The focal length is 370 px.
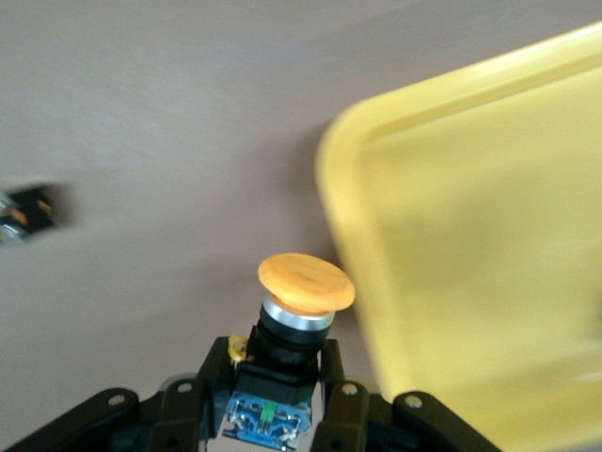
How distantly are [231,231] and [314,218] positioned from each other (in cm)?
5.4

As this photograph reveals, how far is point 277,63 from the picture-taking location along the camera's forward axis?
208 millimetres

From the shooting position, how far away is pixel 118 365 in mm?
261

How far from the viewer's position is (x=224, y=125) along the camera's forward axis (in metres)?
0.217

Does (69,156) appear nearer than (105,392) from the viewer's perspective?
No

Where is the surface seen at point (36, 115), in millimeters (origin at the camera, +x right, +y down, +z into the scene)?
(-158, -66, 213)

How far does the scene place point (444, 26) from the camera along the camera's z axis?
20.4cm

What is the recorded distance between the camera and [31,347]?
0.256 m

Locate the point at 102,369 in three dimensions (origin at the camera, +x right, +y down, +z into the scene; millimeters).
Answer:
(-145, 103, 261)

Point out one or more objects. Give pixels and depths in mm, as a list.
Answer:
- orange-yellow cap (306, 285): 132 mm

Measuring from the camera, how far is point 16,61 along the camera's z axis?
8.09 inches

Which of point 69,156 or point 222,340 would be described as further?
point 69,156

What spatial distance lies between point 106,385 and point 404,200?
0.250 meters

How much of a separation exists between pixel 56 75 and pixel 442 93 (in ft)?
0.710

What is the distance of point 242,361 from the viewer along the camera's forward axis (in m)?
0.140

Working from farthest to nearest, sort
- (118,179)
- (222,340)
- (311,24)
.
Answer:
(118,179) → (311,24) → (222,340)

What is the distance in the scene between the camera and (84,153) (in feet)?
0.722

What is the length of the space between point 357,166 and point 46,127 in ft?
0.616
